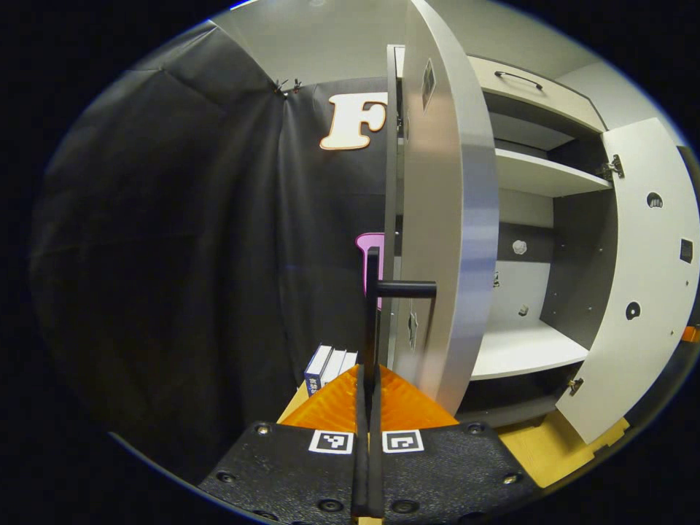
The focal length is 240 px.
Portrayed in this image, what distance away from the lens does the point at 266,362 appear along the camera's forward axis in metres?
0.67

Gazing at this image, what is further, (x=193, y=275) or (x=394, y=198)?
(x=193, y=275)

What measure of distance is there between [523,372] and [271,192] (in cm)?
85.9

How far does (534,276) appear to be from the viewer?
20.36 inches

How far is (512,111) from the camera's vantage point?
0.28 metres

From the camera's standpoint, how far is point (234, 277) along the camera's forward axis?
0.58m

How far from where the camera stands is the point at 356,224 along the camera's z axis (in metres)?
0.70

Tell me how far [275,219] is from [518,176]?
685 mm

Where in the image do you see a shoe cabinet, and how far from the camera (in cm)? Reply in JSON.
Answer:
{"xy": [530, 174], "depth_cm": 32.5}

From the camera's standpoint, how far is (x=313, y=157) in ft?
2.27

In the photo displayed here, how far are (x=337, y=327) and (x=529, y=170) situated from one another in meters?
0.74

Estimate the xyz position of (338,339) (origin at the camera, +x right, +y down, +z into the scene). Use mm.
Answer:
(-42, 300, 764)

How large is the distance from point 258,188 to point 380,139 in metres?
0.42

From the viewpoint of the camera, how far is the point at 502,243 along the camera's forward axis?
52.7 cm

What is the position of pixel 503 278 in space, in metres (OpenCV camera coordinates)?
(0.420, 0.048, 0.540)

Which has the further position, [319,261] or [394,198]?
[319,261]

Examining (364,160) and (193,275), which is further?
(364,160)

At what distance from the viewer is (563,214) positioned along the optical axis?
0.42 metres
